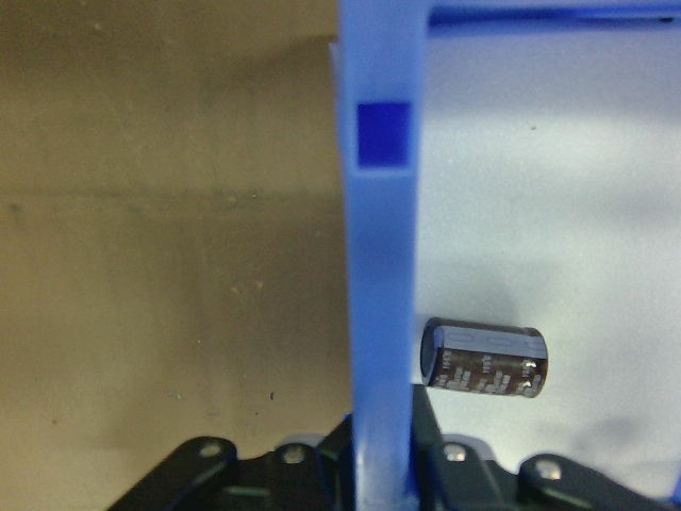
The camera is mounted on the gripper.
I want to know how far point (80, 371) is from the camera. 28.3 cm
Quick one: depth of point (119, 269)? 25.5 cm
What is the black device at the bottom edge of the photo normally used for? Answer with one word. Gripping
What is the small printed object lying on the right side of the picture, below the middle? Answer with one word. Capacitor
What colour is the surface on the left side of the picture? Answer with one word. Brown
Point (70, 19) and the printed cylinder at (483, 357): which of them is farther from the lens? the printed cylinder at (483, 357)
